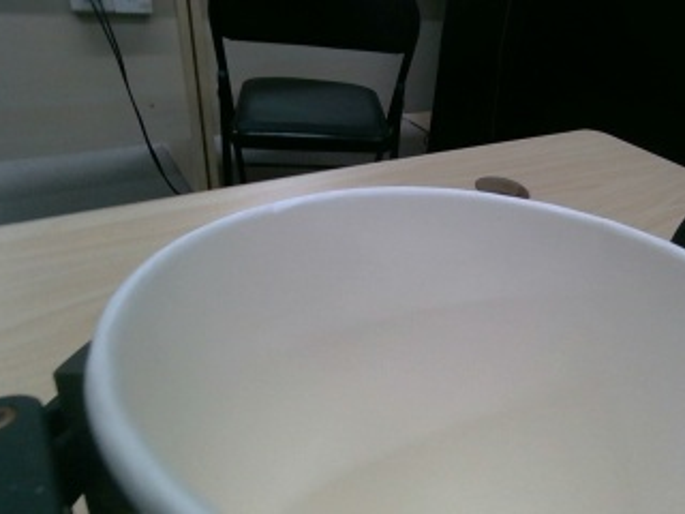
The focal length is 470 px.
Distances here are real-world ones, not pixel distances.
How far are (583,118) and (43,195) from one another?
146.9 cm

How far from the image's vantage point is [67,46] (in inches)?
46.39

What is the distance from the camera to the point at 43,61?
117.9cm

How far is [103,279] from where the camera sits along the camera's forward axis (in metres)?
0.278

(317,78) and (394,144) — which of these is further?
(317,78)

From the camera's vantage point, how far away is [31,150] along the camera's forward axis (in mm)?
1286

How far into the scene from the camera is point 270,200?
0.362m

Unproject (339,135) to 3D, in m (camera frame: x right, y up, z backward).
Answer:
(-0.006, 0.292, -1.128)

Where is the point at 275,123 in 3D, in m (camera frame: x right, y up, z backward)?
(-0.157, 0.317, -1.117)

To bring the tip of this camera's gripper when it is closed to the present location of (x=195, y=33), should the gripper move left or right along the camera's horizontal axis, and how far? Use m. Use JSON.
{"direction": "left", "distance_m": 0.406}

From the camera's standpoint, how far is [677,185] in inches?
17.45

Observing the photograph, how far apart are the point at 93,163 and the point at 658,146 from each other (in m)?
1.537

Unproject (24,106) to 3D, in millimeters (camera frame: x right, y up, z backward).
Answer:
(-781, 374, -1219)

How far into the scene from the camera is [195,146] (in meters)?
1.461

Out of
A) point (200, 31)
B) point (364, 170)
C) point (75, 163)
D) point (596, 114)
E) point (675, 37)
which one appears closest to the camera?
point (364, 170)

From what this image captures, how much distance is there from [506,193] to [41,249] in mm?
346

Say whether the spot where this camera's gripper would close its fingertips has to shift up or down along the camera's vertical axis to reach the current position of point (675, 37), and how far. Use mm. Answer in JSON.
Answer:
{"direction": "up", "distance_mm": 460}

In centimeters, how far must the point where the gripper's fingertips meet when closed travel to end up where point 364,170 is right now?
31.8

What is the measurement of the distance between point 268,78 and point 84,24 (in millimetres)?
454

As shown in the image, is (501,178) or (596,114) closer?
(501,178)

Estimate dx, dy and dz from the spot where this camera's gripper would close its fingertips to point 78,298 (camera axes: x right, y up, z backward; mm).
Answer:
(-162, -15, -152)

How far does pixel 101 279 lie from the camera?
0.912 feet

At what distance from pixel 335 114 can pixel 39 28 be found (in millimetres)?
703

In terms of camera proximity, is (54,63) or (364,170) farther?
(54,63)

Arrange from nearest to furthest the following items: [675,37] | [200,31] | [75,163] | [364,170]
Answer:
[364,170] → [675,37] → [200,31] → [75,163]

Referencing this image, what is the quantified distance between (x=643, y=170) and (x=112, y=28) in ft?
4.066

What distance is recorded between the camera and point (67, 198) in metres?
1.384
